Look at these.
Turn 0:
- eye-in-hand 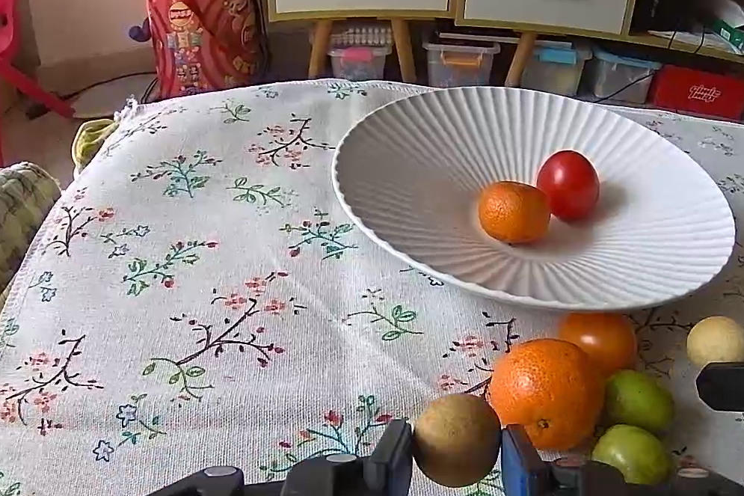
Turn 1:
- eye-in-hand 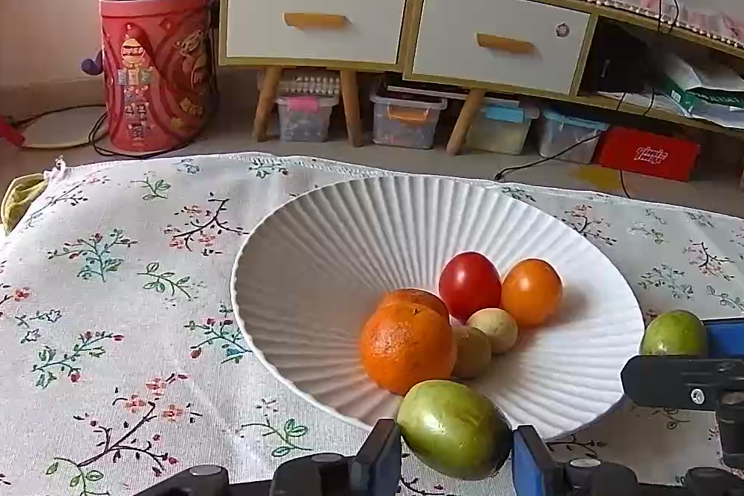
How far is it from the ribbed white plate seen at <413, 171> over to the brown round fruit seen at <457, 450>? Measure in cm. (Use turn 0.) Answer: 19.0
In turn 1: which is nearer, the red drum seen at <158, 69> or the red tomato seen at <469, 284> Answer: red tomato
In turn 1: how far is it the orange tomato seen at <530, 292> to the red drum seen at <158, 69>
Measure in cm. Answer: 105.4
